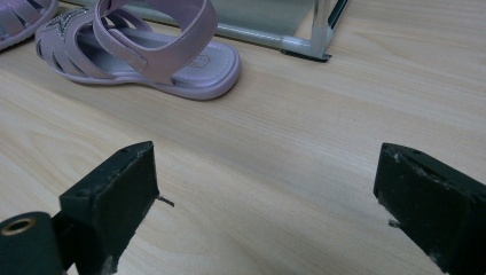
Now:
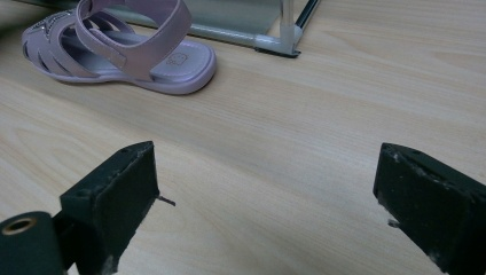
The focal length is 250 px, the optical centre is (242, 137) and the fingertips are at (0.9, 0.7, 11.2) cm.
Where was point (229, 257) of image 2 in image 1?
out of view
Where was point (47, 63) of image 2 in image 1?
[61, 63]
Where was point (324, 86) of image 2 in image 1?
[359, 94]
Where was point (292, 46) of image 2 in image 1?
[323, 49]
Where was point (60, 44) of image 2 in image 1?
[75, 43]
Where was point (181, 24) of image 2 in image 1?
[207, 26]
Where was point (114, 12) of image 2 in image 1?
[130, 8]
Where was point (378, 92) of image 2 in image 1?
[419, 102]
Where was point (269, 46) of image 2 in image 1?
[298, 48]
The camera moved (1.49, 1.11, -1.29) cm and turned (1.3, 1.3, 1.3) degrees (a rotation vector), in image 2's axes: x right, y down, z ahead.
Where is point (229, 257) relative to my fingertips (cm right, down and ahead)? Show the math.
Same point in image 1: out of view, so can't triangulate
Depth by eye: about 13.1 cm
Right of the camera = (x - centre x) * depth / focal length = (229 - 242) * 13.1 / 250 = -0.7 cm
Down from the camera = (y - centre y) * depth / focal length = (257 - 137) * 13.1 / 250 = 6.3 cm
From the fingertips = (right, down, depth) - fingertips = (-0.7, 6.3, 13.1) - (0.9, 0.7, 11.2) = (-1.6, 5.6, 1.9) cm
Between the fingers? no
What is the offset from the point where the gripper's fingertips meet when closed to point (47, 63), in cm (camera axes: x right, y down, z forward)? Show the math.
Same point in image 1: (61, 63)
Lens distortion: small
Corrected for the turn = (61, 63) rotated by (-1.3, -1.3, -1.3) degrees = (52, 72)
Disparity in y = 72 - 63 = 9 px, too small to triangulate
Depth by eye: about 20.7 cm
Right of the camera: about -16.3 cm
Down from the camera: about -6.2 cm
From the fingertips = (right, down, depth) - fingertips = (-16.3, -6.2, 20.7) - (0.9, 0.7, 11.2) = (-17.2, -6.9, 9.5) cm
Between the fingers? no
